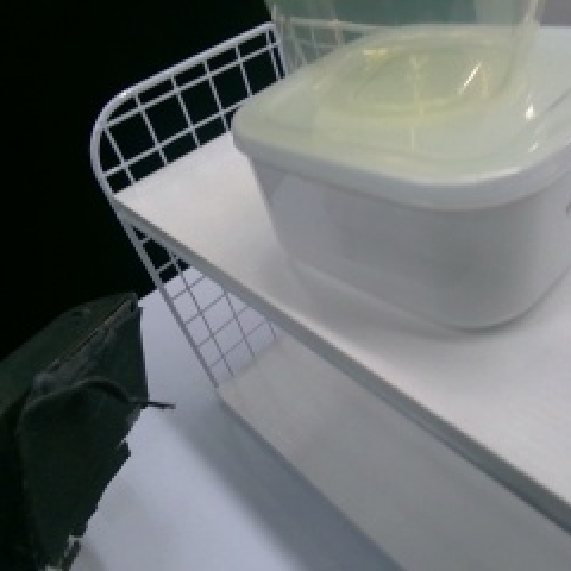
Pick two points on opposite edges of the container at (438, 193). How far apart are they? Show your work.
Real size ≈ 8.0 cm
Opposite edges: (444, 82), (444, 322)
Apparent size = 322 - 82 = 240 px
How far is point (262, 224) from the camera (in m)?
0.254
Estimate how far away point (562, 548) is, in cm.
28.8
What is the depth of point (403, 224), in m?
0.151
